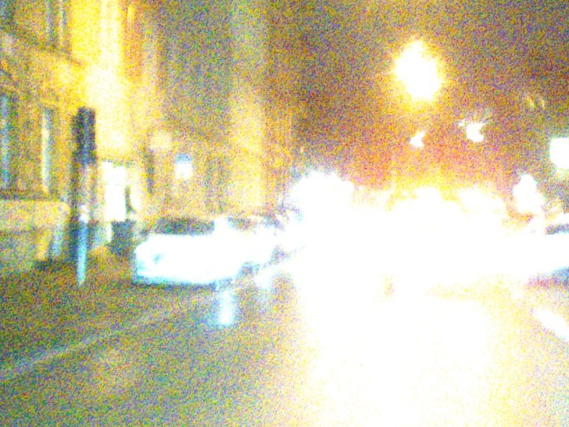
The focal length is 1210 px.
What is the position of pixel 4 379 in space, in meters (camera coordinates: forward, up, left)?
(12.17, -1.51, 2.65)

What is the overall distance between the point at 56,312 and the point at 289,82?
60.2m

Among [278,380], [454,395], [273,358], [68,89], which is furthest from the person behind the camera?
[68,89]

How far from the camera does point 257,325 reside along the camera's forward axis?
17.4m

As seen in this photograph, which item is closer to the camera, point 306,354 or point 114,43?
point 306,354

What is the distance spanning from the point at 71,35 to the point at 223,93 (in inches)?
901

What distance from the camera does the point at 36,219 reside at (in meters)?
28.9

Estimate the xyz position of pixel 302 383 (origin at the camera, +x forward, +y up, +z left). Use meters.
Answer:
(11.30, -1.49, -0.17)

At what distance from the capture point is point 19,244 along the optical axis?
2724 cm

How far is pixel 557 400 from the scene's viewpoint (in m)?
10.1

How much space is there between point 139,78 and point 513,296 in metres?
16.3

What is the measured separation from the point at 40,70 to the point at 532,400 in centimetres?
2117

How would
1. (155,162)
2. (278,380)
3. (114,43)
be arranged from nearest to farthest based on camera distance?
1. (278,380)
2. (114,43)
3. (155,162)

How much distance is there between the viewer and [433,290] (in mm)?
23321

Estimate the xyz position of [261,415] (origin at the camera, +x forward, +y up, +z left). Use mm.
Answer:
(9422, -1471, 167)

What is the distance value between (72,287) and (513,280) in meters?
9.30

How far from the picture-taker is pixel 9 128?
27.3 metres

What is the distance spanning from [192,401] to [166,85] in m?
32.9

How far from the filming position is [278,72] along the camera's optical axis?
7282cm

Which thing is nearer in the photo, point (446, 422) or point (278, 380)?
point (446, 422)

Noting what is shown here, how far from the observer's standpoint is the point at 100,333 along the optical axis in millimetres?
15952

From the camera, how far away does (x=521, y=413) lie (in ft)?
30.2

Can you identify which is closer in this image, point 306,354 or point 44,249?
point 306,354
